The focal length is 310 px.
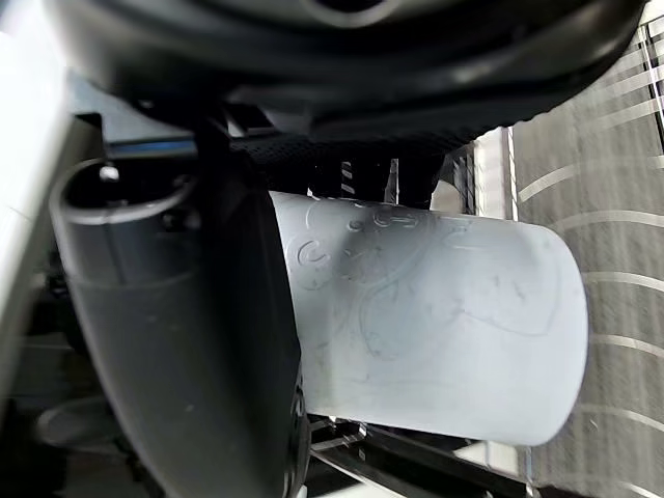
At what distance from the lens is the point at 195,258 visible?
1.72 inches

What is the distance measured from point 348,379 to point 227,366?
0.140ft

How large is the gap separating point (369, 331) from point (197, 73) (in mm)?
67

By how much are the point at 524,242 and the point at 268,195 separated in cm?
7.4

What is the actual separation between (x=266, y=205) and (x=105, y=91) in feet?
0.095

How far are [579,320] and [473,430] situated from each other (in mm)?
42

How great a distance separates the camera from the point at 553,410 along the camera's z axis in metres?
0.084

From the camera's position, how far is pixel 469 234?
0.305 feet

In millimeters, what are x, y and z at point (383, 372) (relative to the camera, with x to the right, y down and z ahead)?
(12, 32, 85)

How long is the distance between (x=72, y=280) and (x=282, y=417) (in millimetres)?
48

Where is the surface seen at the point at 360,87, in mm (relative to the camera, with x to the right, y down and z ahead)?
(3, -24, 46)

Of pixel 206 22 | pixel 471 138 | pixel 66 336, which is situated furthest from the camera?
pixel 66 336

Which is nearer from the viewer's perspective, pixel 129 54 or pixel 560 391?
pixel 129 54

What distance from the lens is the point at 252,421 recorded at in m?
0.058

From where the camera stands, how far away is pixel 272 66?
0.140ft

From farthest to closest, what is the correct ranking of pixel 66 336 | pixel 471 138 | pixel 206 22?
pixel 66 336 > pixel 471 138 > pixel 206 22

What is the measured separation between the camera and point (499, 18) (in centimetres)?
4.3

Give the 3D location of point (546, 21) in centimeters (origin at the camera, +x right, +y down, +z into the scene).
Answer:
(2.9, -3.2, 4.3)

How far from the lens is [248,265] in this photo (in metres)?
0.054

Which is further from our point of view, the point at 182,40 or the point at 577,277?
the point at 577,277

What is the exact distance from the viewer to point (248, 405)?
56 millimetres

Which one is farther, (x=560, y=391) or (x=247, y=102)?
(x=560, y=391)

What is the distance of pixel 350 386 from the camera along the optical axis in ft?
0.280
